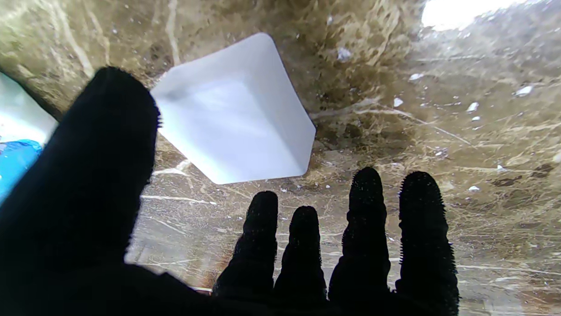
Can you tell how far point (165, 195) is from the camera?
about 23.9 centimetres
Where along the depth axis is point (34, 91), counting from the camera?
about 15.9 centimetres
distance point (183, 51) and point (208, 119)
about 4.3 centimetres
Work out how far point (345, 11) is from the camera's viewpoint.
about 8.9 centimetres
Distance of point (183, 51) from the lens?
about 11.5 centimetres
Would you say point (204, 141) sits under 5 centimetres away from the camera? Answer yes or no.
no
